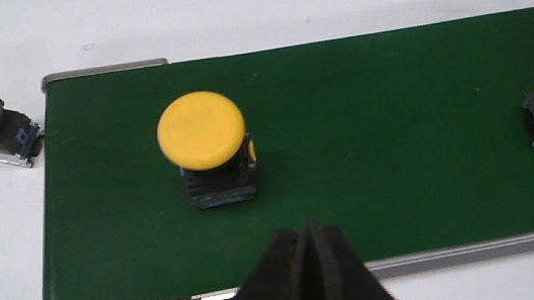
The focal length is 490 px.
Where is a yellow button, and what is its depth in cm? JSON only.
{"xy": [200, 128], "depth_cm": 23.1}
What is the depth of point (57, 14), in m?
0.417
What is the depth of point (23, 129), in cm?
34.5
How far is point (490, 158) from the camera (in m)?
0.297
